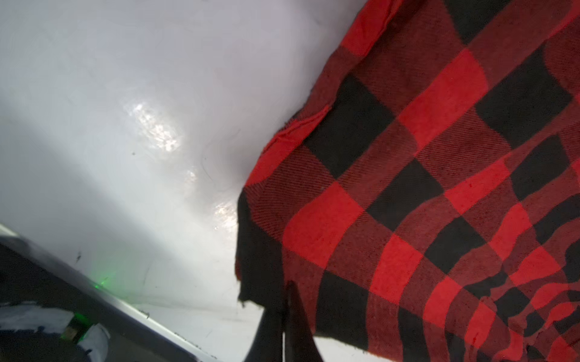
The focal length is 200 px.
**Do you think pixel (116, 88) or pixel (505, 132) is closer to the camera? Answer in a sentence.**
Pixel (116, 88) is nearer the lens.

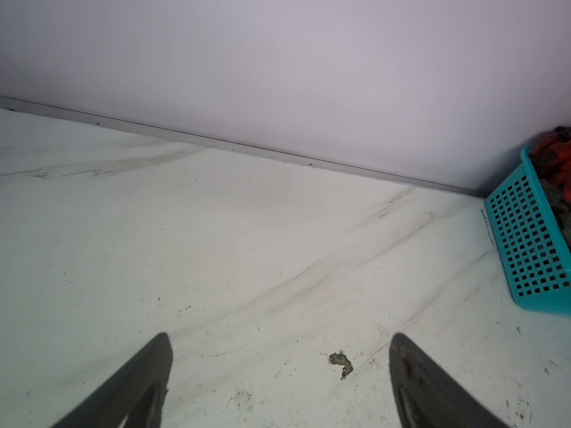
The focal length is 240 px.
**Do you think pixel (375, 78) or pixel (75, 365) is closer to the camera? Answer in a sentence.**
Pixel (75, 365) is nearer the lens.

